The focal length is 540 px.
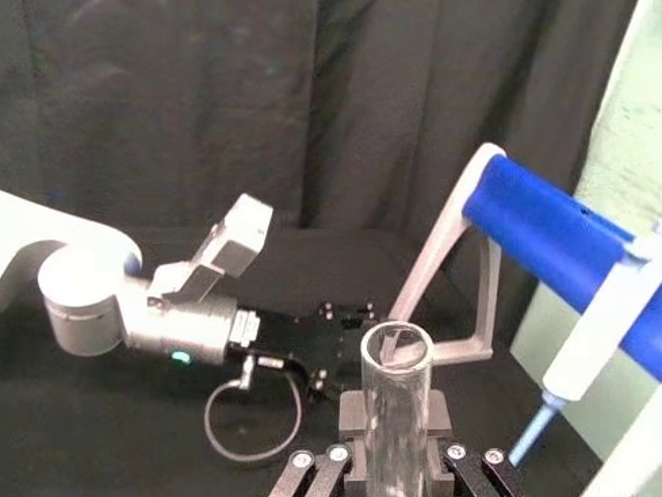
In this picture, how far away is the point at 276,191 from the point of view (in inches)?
34.35

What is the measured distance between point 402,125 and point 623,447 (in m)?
0.620

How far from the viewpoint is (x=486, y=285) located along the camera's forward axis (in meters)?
0.616

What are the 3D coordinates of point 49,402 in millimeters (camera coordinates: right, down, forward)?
(-266, 146, 516)

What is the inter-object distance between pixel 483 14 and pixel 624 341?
598 mm

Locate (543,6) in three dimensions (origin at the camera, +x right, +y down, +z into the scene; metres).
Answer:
(0.326, -0.372, 0.789)

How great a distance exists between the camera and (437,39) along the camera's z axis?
0.797 m

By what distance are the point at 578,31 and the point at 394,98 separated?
12.04 inches

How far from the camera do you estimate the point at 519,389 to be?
631 millimetres

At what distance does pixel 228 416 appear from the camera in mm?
528

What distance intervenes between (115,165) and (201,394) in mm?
422

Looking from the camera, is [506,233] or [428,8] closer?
[506,233]

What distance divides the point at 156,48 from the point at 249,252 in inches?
19.92

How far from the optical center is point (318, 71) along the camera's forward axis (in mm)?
794

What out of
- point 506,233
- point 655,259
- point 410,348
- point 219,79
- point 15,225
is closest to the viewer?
point 410,348

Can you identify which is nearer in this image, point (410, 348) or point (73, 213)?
point (410, 348)

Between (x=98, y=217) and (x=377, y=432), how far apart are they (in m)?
0.794

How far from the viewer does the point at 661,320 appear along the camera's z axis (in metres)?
0.344

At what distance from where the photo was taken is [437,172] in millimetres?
912

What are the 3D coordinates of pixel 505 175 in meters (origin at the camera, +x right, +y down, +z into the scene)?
(0.165, -0.069, 0.496)

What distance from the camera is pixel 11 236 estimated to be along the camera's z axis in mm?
432

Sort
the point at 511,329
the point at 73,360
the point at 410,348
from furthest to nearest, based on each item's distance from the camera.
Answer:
1. the point at 511,329
2. the point at 73,360
3. the point at 410,348
